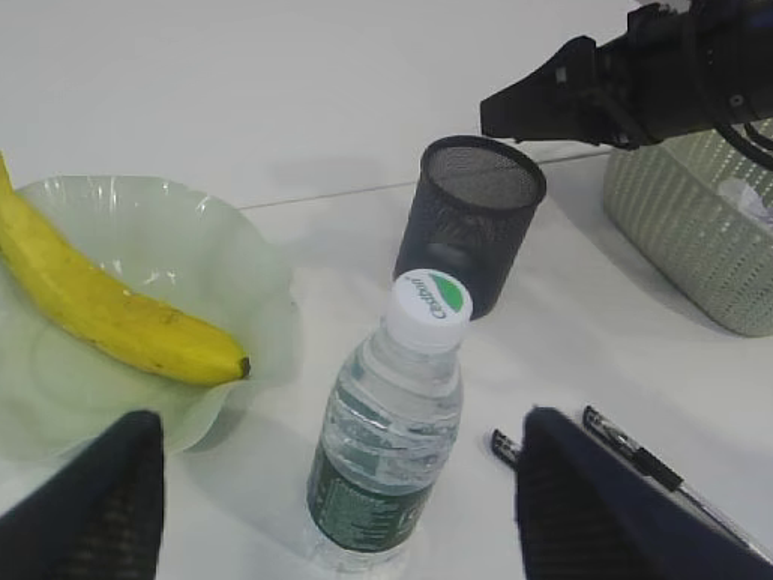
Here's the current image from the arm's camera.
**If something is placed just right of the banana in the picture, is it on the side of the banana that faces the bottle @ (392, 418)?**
yes

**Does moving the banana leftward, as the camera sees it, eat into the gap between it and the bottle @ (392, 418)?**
no

